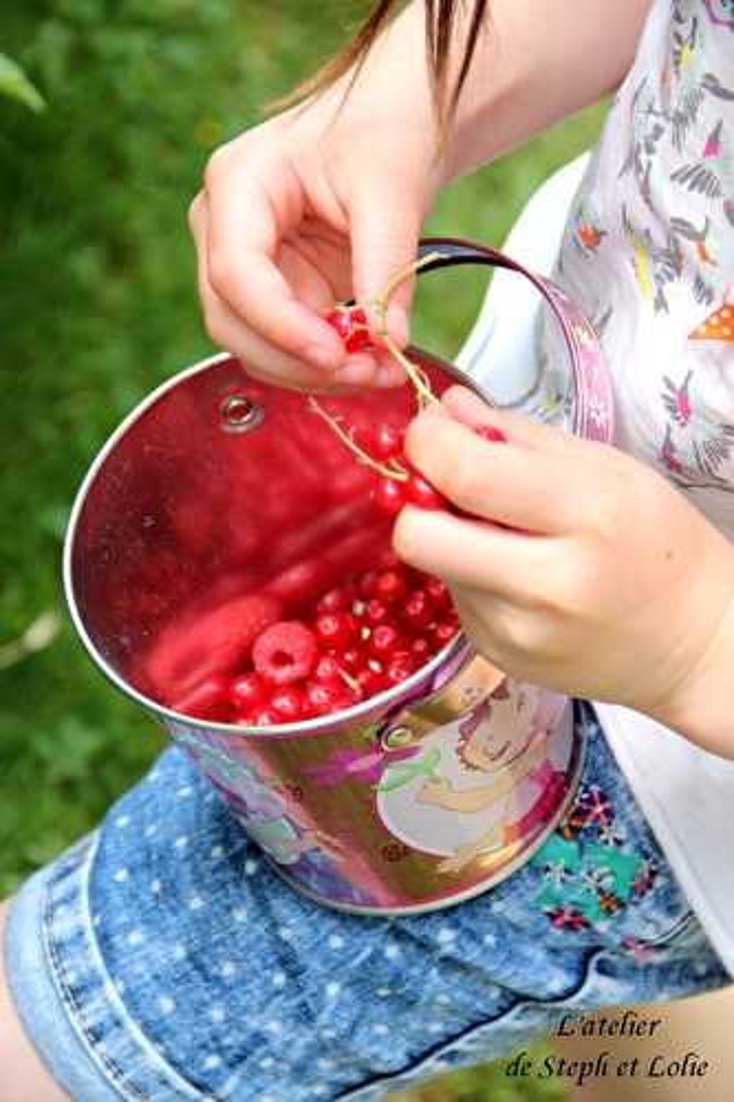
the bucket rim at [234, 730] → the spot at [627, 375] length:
17.1 cm
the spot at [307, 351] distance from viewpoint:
66.7 cm
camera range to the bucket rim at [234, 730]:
63.2 cm
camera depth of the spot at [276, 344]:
67.8 cm
